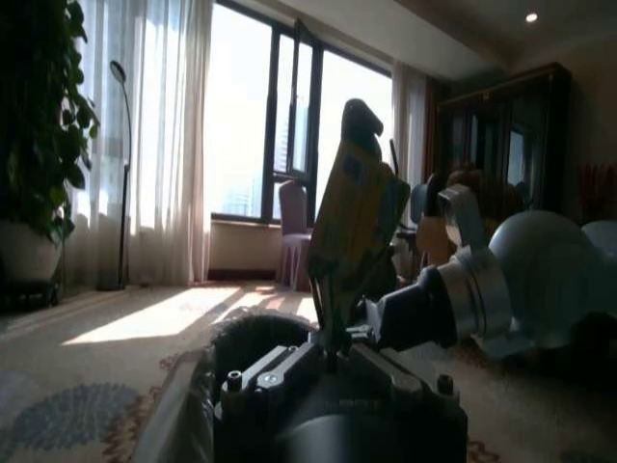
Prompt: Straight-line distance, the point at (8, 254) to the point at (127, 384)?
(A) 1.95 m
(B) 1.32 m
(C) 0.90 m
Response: (B) 1.32 m

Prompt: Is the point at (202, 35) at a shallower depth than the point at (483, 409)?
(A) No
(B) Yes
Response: (A) No

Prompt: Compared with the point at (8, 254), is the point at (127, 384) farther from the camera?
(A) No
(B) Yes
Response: (A) No

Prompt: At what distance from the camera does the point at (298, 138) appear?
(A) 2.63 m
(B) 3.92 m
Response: (B) 3.92 m

